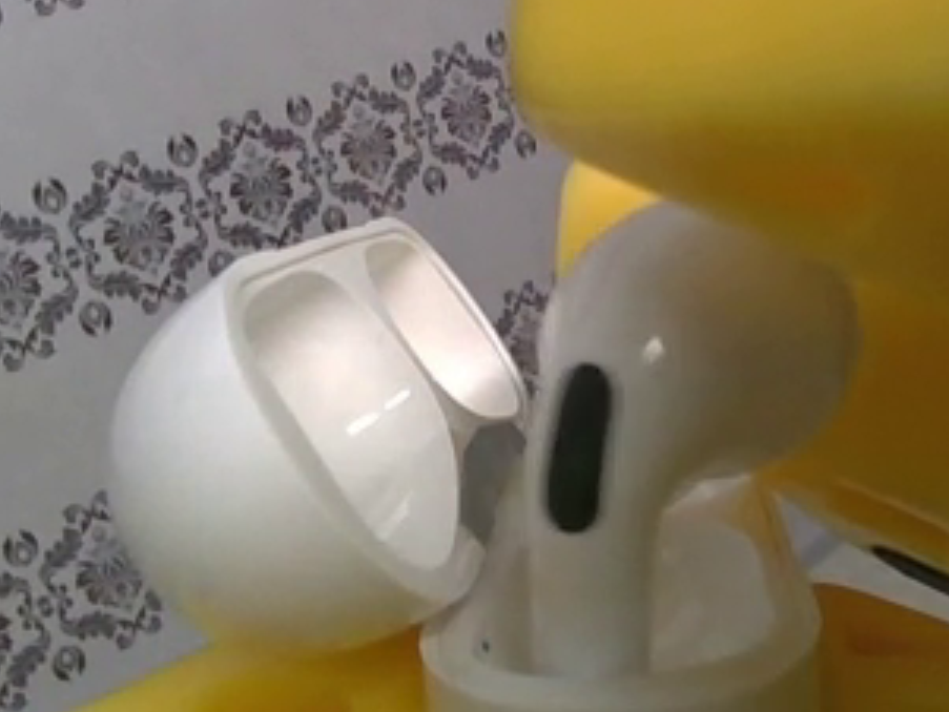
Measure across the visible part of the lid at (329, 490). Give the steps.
True size ≈ 2.3 cm
Edges: (267, 250), (368, 640)
Size in pixels = √((368 - 267)² + (640 - 250)²) = 403 px
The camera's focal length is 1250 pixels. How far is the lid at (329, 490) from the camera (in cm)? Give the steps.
Distance = focal length × true size / size in pixels = 1250 × 2.3 / 403 = 7.1 cm
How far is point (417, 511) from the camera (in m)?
0.07
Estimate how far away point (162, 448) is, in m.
0.06
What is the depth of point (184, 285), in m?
0.56
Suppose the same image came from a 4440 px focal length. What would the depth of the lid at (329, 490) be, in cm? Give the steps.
Distance = focal length × true size / size in pixels = 4440 × 2.3 / 403 = 25.3 cm
